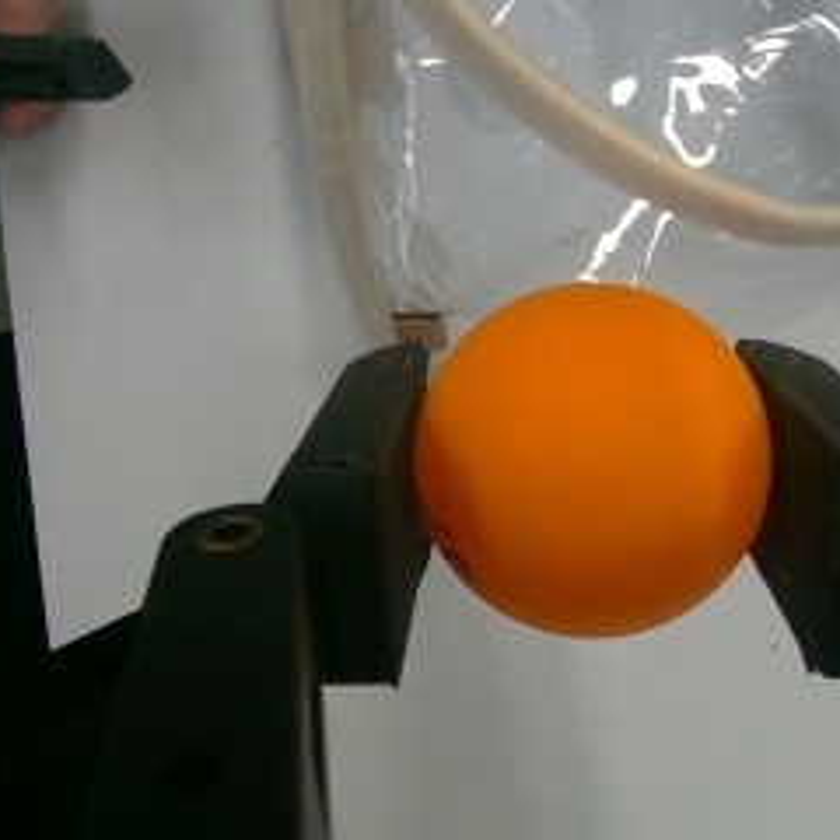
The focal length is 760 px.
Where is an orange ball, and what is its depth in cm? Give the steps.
Position in the image: (593, 435)
Edges: (467, 334), (717, 584)
Apparent size = sqrt((717 - 467)**2 + (584 - 334)**2) = 354 px
True size ~ 4.2 cm
Distance from the camera = focal length * true size / apparent size = 760 * 4.2 / 354 = 9.0 cm
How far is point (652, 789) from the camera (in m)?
0.282
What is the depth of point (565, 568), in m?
0.085
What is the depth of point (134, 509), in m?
0.317
